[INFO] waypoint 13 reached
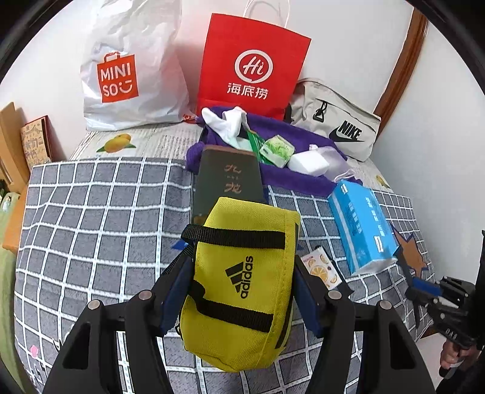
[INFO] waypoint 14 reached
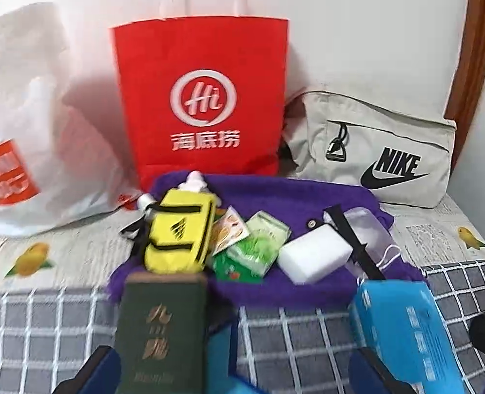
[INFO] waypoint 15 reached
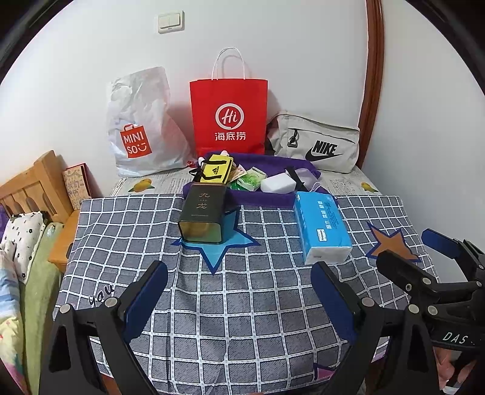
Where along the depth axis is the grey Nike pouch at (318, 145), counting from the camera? 0.546 metres
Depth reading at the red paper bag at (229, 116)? 0.510 metres
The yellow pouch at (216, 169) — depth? 0.474 metres
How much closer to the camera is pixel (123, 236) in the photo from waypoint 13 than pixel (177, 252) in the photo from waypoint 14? 0.118 metres
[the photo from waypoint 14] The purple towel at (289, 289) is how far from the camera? 0.291 metres
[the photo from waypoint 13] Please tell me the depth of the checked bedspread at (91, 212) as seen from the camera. 0.203 metres
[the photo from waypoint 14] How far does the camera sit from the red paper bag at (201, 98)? 0.398 metres
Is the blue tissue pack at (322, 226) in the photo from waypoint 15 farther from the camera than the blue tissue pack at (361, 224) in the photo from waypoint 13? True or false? true
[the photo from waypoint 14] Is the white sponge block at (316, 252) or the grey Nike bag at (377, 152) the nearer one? the white sponge block
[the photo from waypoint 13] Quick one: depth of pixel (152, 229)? 0.212 metres
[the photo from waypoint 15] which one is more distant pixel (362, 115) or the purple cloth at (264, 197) pixel (362, 115)
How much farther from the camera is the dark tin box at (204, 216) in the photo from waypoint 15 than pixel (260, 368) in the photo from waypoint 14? 0.076 metres
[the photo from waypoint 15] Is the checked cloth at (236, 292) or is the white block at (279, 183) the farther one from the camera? the white block
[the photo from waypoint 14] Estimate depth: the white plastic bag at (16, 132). 0.277 metres
